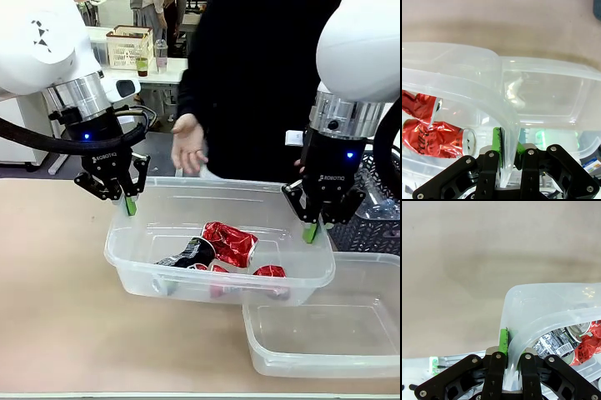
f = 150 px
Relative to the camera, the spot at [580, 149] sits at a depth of 32 centimeters.
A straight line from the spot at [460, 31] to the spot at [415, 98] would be 17 centimeters long.
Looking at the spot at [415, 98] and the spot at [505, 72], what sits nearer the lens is the spot at [415, 98].
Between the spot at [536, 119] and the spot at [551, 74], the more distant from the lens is the spot at [536, 119].
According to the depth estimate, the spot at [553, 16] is 23 centimeters from the camera.
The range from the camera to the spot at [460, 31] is 26 centimeters.
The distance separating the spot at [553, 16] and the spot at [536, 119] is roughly 24 centimeters.
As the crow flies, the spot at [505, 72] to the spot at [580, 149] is 26 centimeters.
